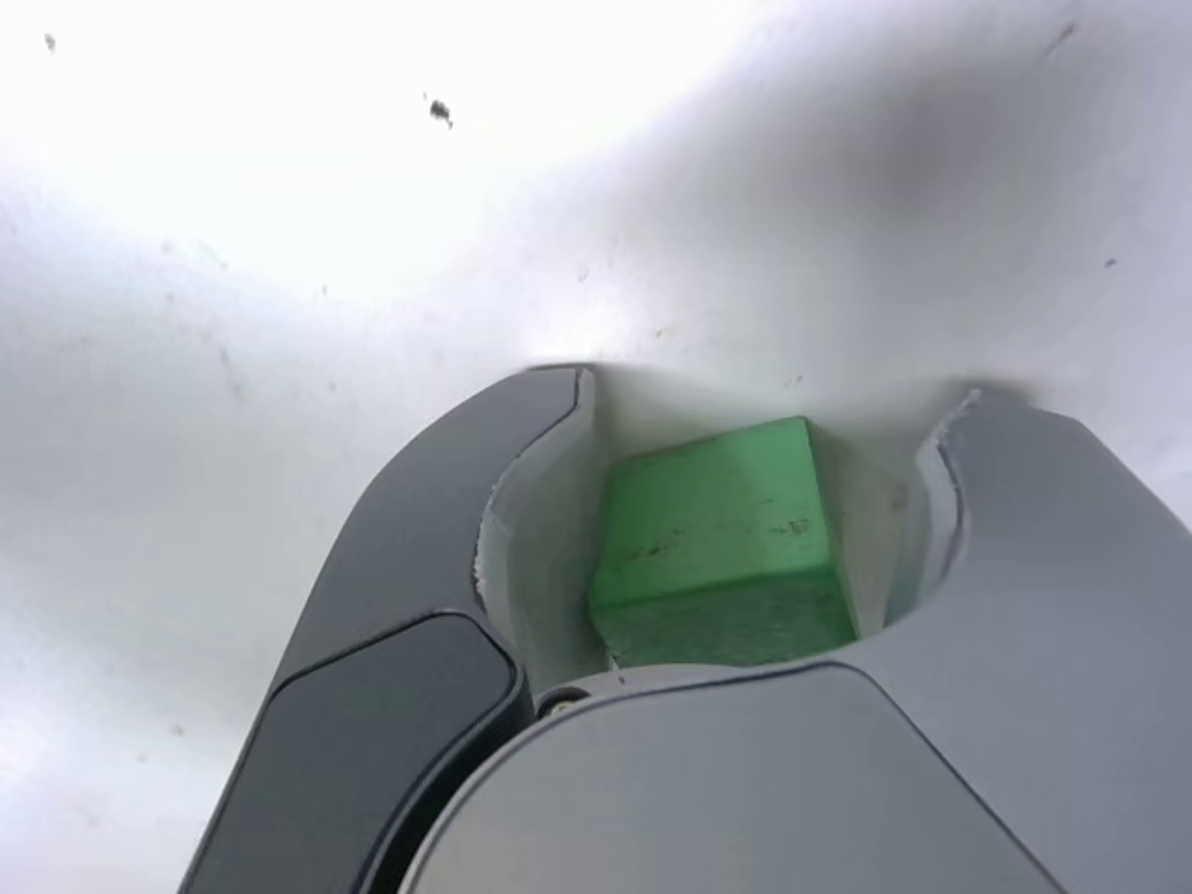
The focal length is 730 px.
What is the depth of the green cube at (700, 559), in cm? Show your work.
True span ~ 3.8 cm
Endpoints: (593, 584), (827, 530)
Apparent span = sqrt((827 - 593)**2 + (584 - 530)**2) = 240 px
Distance = focal length * true span / apparent span = 730 * 3.8 / 240 = 11.6 cm
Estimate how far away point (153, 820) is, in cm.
27.2
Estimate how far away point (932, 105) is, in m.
0.10
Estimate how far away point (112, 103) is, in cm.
11.7
